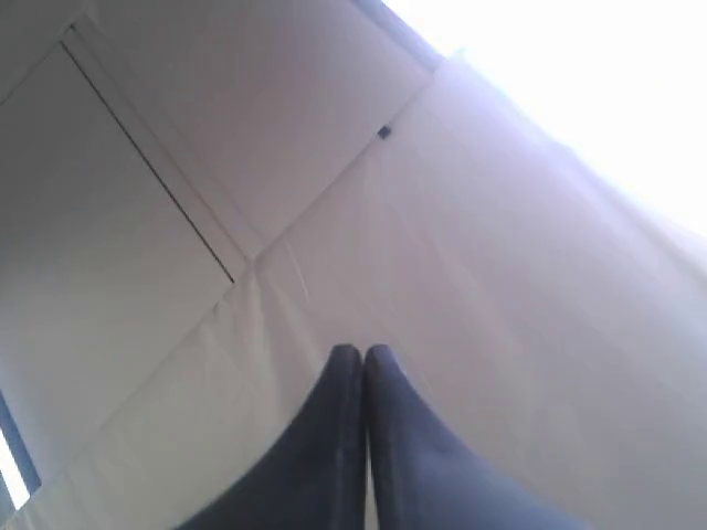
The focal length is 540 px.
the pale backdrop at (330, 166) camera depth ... 49.0 centimeters
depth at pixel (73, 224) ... 58.0 centimeters
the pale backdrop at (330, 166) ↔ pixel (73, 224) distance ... 29.4 centimeters
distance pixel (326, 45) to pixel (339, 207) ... 16.5 centimeters
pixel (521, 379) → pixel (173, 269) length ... 32.9 centimeters
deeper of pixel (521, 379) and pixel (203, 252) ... pixel (203, 252)
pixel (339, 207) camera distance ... 47.4 centimeters
